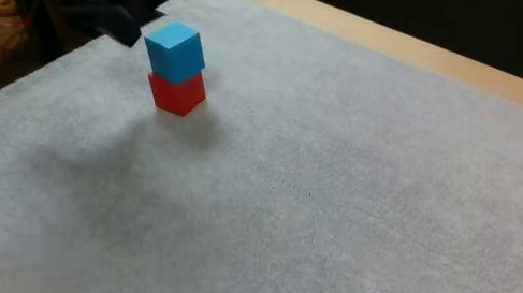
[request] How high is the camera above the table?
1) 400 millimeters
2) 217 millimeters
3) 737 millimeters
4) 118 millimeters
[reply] 1
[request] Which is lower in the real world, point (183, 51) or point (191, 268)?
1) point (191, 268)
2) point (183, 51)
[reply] 1
